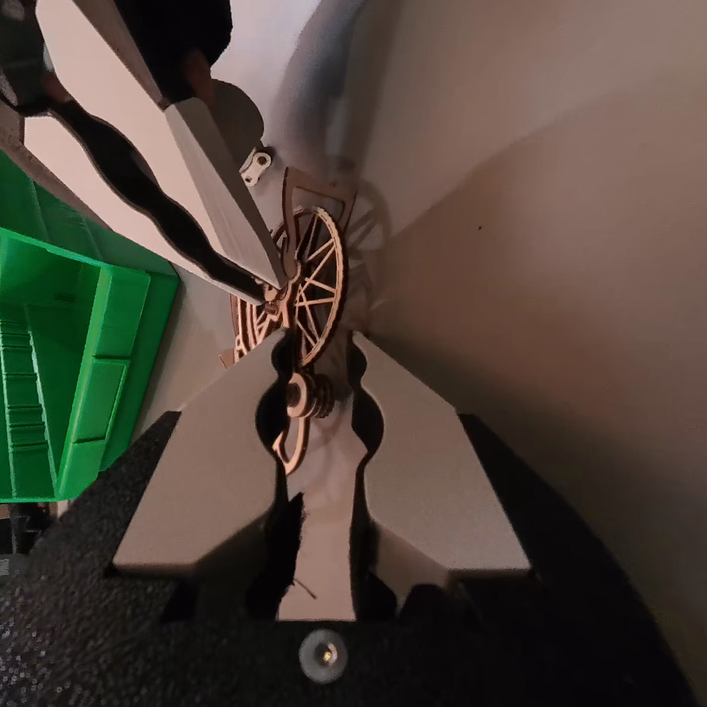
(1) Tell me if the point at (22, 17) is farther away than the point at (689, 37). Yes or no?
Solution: yes
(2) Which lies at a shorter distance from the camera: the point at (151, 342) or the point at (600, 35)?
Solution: point at (600, 35)
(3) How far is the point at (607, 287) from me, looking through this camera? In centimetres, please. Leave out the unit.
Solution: 10.2
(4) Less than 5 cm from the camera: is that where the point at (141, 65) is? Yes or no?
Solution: no
